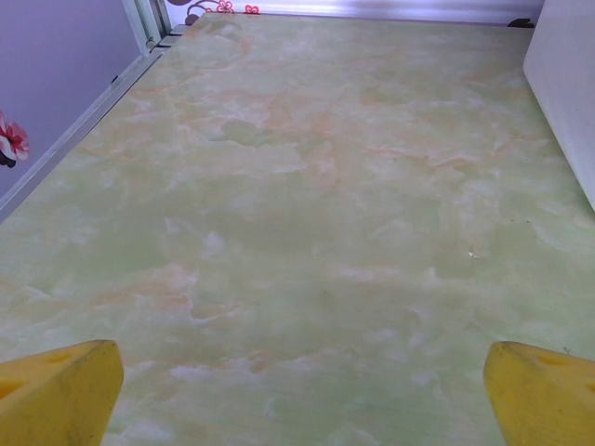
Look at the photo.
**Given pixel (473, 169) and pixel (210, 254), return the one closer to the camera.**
pixel (210, 254)

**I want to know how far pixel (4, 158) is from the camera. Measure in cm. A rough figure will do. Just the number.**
30

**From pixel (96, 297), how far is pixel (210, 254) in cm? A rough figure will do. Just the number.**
6

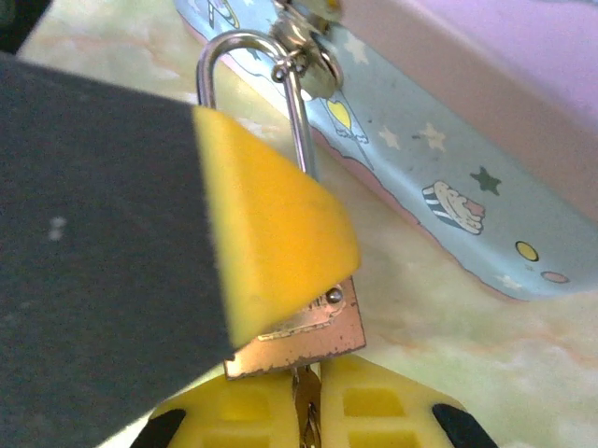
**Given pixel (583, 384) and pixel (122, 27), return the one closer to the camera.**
pixel (583, 384)

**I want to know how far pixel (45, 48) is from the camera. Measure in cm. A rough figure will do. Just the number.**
15

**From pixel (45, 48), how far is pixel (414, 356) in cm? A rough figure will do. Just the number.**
19

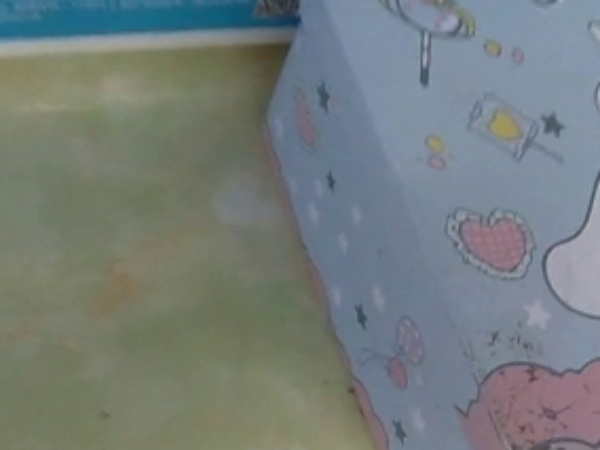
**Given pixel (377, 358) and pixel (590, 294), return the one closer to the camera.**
pixel (590, 294)

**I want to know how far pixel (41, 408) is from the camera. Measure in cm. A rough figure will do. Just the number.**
21

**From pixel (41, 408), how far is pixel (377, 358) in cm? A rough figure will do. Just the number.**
8

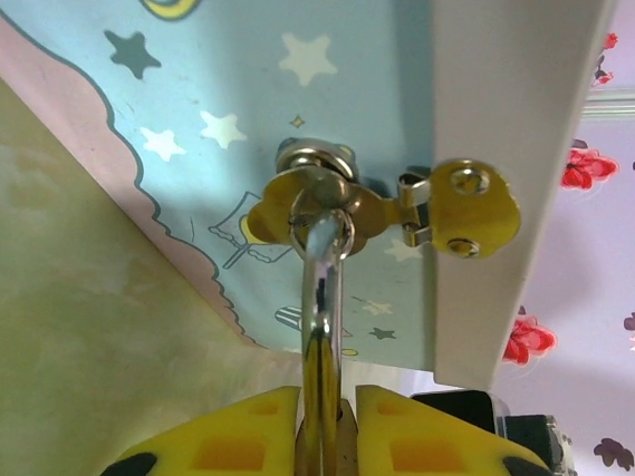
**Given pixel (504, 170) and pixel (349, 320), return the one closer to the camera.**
pixel (504, 170)

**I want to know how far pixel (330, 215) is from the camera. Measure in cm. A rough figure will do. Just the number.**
7

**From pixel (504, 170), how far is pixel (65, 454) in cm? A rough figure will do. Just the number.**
9

